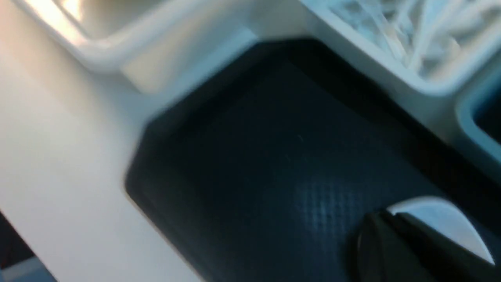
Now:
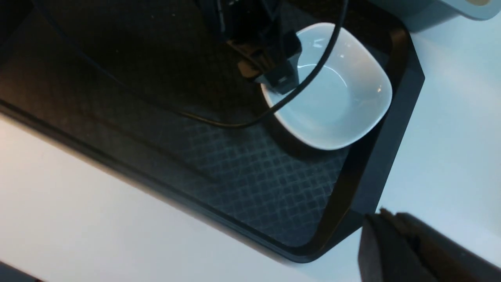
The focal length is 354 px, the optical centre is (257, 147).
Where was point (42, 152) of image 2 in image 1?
[167, 258]
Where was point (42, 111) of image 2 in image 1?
[178, 221]
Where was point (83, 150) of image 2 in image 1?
[198, 268]
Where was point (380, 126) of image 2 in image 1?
out of view
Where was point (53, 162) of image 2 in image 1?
[172, 270]
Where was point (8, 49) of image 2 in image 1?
[168, 159]
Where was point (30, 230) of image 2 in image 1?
out of view
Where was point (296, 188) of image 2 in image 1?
out of view
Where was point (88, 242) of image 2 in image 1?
out of view
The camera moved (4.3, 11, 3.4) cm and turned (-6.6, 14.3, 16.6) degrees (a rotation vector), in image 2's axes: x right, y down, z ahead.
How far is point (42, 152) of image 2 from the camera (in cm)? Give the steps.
Match in image 1: (167, 258)
Lens distortion: small
Without the rotation = (167, 258) rotated by (6.6, -14.3, -16.6) degrees = (104, 258)
Disparity in y = 258 - 152 = 106 px
Pixels from centre = 258 - 147 = 111 px
Depth = (focal length · move down - pixels from centre · move ahead) / disparity = (354 · 11 - 111 · 3.4) / 106 = (3894 - 377.4) / 106 = 3516.6 / 106 = 33.2 cm
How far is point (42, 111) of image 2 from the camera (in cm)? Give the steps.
Match in image 1: (178, 221)
Lens distortion: small
Without the rotation = (178, 221) rotated by (6.6, -14.3, -16.6) degrees = (103, 218)
Disparity in y = 218 - 111 = 107 px
Pixels from centre = 218 - 147 = 71 px
Depth = (focal length · move down - pixels from centre · move ahead) / disparity = (354 · 11 - 71 · 3.4) / 107 = (3894 - 241.4) / 107 = 3652.6 / 107 = 34.1 cm
